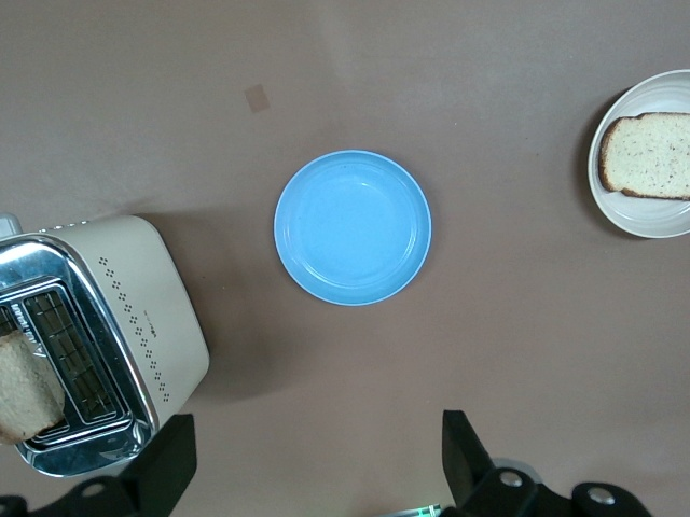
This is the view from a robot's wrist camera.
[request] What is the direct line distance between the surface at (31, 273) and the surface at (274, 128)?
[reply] about 30.3 centimeters
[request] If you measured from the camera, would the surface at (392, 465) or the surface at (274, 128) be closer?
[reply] the surface at (274, 128)
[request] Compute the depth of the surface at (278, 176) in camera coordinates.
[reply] about 53.7 centimeters
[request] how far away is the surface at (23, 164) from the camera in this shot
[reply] about 53.6 centimeters
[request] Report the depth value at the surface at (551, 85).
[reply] about 51.0 centimeters
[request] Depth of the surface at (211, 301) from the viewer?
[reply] about 57.5 centimeters
